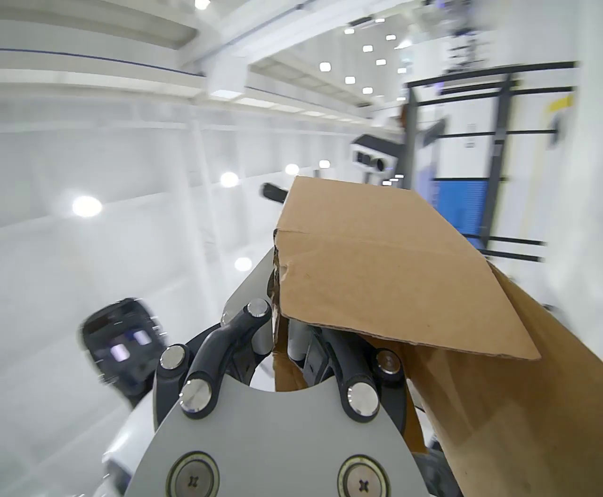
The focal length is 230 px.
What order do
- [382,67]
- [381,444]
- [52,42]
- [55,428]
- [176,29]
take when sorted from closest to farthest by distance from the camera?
[381,444], [52,42], [176,29], [55,428], [382,67]

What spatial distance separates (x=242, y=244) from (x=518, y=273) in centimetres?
364.5

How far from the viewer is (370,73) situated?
15.127 feet

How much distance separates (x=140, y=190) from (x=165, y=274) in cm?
112.6

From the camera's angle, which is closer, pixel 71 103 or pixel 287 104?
pixel 71 103

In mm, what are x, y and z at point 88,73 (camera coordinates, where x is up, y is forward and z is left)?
(1516, 1948, 1805)

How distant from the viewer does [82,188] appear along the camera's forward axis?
7.903 feet

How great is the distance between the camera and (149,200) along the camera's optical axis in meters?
2.866

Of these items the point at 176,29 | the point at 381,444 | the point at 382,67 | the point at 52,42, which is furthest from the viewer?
the point at 382,67

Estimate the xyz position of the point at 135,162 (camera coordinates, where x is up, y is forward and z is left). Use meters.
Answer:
(0.914, 2.696, 1.817)

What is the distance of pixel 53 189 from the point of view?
2247 millimetres

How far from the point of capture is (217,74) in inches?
104.45

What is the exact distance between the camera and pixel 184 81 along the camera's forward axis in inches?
99.93

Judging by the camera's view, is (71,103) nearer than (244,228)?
Yes

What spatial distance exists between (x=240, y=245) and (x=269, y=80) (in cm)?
275.2

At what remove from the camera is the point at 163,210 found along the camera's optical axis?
9.826ft

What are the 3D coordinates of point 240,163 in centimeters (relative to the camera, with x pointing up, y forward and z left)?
(122.6, 367.7, 78.1)

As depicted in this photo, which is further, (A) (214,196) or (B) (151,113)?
(A) (214,196)

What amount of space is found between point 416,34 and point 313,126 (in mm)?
2280

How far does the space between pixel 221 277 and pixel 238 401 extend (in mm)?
3794

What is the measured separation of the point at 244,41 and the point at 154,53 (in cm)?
107.8

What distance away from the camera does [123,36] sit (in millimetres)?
2346

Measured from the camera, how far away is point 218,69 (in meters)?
2.639
